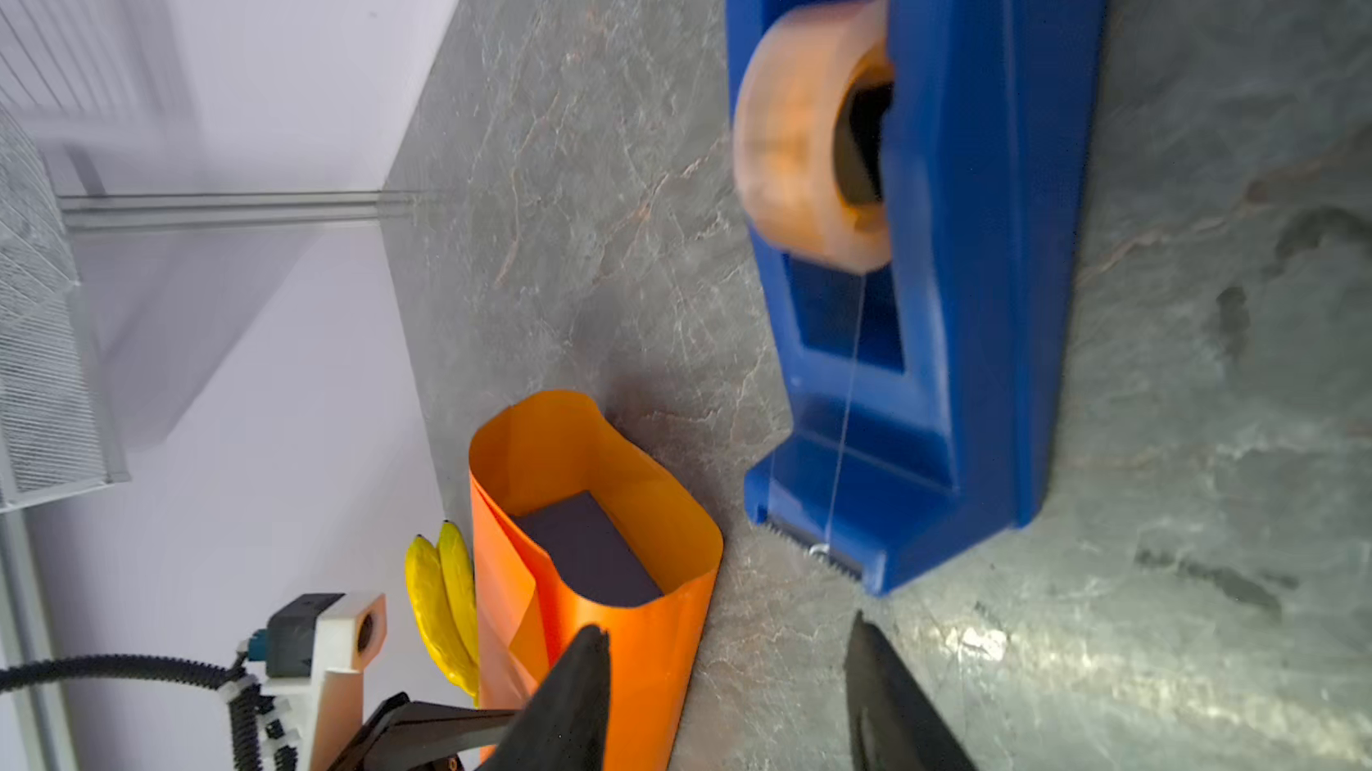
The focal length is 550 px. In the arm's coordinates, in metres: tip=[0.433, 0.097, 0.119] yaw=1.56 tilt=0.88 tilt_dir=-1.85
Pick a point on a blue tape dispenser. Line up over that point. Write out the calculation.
Blue tape dispenser: at (970, 294)
Where the gripper would land: (856, 559)
Gap right in the image ≈ 0.010 m
Gap up in the image ≈ 0.053 m
Image right, in the arm's axes = (cos(yaw), sin(yaw)) = (cos(1.56), sin(1.56)) = (0.011, 1.000)
Image up, in the arm's axes = (-sin(yaw), cos(yaw)) = (-1.000, 0.011)
Move = gap right × image right + gap up × image up = 0.010 × (0.011, 1.000) + 0.053 × (-1.000, 0.011) = (-0.053, 0.011) m
Target = tip + move = (0.433, 0.097) + (-0.053, 0.011) = (0.380, 0.108) m
Distance to move = √((-0.053)² + 0.011²) = 0.054 m
Lined up already (within 0.02 m)? 0.054 ≥ 0.02, so no
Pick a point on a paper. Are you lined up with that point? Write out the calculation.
Paper: at (671, 658)
Where the gripper would land: (856, 559)
Gap right in the image ≈ -0.127 m
Gap up in the image ≈ -0.138 m
Image right, in the arm's axes = (cos(yaw), sin(yaw)) = (cos(1.56), sin(1.56)) = (0.011, 1.000)
Image up, in the arm's axes = (-sin(yaw), cos(yaw)) = (-1.000, 0.011)
Move = gap right × image right + gap up × image up = -0.127 × (0.011, 1.000) + (-0.138) × (-1.000, 0.011) = (0.137, -0.129) m
Target = tip + move = (0.433, 0.097) + (0.137, -0.129) = (0.570, -0.032) m
Distance to move = √(0.137² + (-0.129)²) = 0.188 m
Lined up (within 0.02 m)? 0.188 ≥ 0.02, so no
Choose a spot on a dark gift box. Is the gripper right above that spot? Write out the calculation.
Dark gift box: at (591, 552)
Where the gripper would land: (856, 559)
Gap right in the image ≈ -0.220 m
Gap up in the image ≈ -0.133 m
Image right, in the arm's axes = (cos(yaw), sin(yaw)) = (cos(1.56), sin(1.56)) = (0.011, 1.000)
Image up, in the arm's axes = (-sin(yaw), cos(yaw)) = (-1.000, 0.011)
Move = gap right × image right + gap up × image up = -0.220 × (0.011, 1.000) + (-0.133) × (-1.000, 0.011) = (0.131, -0.221) m
Target = tip + move = (0.433, 0.097) + (0.131, -0.221) = (0.564, -0.124) m
Distance to move = √(0.131² + (-0.221)²) = 0.257 m
Lined up (within 0.02 m)? 0.257 ≥ 0.02, so no
